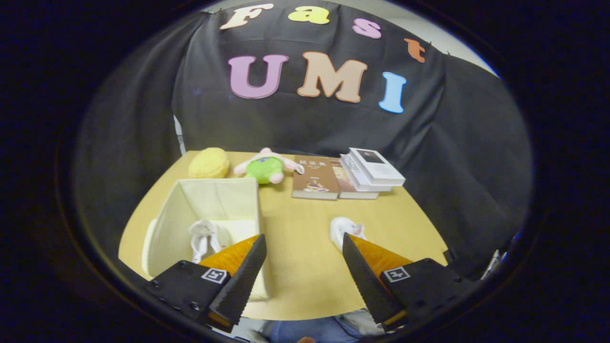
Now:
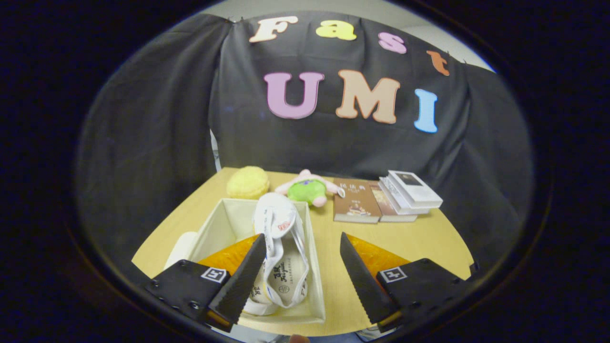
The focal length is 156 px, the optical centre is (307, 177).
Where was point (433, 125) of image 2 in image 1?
[399, 105]
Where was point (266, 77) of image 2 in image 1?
[230, 61]
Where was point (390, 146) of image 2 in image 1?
[353, 124]
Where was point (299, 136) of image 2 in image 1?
[260, 115]
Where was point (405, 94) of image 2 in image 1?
[372, 75]
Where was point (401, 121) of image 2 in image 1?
[365, 100]
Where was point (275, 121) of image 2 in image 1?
[237, 102]
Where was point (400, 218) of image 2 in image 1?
[360, 195]
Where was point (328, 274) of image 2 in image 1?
[285, 251]
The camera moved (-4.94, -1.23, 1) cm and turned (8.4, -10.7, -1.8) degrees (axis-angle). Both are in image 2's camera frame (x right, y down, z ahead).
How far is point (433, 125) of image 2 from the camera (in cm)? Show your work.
Match in image 1: (399, 105)
Lens distortion: too large to triangulate
Depth ≈ 67.7 cm
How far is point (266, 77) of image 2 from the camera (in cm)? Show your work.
Match in image 1: (230, 61)
Lens distortion: too large to triangulate
Depth ≈ 64.2 cm
